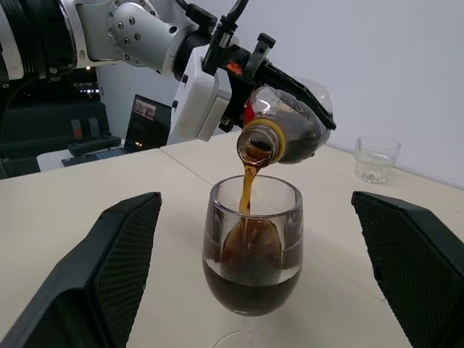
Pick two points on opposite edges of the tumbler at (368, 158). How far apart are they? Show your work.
Real size: about 7.7 cm
Opposite edges: (354, 156), (394, 163)
Size in pixels = sqrt((394 - 354)^2 + (163 - 156)^2) = 41 px
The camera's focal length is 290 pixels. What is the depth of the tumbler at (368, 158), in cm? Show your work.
Distance from the camera = focal length * real size / size in pixels = 290 * 7.7 / 41 = 54.5 cm
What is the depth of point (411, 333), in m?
0.071
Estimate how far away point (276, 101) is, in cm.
17.2
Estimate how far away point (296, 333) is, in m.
0.255
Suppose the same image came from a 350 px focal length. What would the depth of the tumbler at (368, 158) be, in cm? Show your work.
Distance from the camera = focal length * real size / size in pixels = 350 * 7.7 / 41 = 65.7 cm
